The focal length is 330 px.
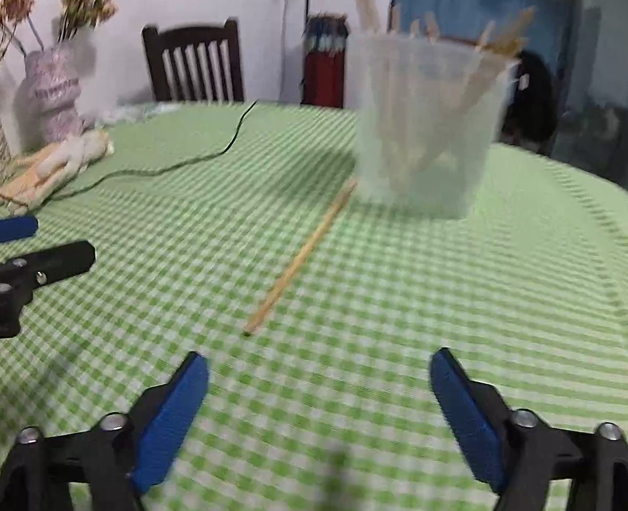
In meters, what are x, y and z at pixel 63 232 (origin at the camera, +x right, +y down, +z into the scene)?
(-0.285, -0.028, 0.296)

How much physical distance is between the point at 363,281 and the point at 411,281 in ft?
0.125

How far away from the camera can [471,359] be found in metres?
0.194

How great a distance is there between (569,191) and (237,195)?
20.22 inches

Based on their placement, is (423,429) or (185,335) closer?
(423,429)

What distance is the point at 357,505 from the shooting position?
126mm

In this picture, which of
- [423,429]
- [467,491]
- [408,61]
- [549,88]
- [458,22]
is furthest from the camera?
[458,22]

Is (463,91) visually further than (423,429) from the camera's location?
Yes

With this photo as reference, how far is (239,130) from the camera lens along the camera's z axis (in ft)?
1.747

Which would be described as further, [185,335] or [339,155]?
[339,155]

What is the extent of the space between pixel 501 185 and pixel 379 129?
0.763 feet

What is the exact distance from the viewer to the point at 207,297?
0.766 feet

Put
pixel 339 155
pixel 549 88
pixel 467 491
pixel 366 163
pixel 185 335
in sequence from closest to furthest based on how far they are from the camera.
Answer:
pixel 467 491 < pixel 185 335 < pixel 366 163 < pixel 339 155 < pixel 549 88

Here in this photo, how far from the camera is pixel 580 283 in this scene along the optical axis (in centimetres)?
25.1

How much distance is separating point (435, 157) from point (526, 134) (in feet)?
2.958

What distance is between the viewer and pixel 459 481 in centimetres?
13.1

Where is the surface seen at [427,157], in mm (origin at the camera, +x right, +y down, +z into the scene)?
(109, -96, 299)

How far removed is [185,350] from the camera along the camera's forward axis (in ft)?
0.640

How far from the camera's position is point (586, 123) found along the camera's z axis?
143.4 centimetres

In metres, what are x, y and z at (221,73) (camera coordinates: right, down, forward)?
(-0.316, -0.620, 0.973)

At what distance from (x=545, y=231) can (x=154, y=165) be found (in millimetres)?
522

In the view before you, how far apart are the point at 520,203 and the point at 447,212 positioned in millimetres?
140

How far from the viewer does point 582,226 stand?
33.8 centimetres
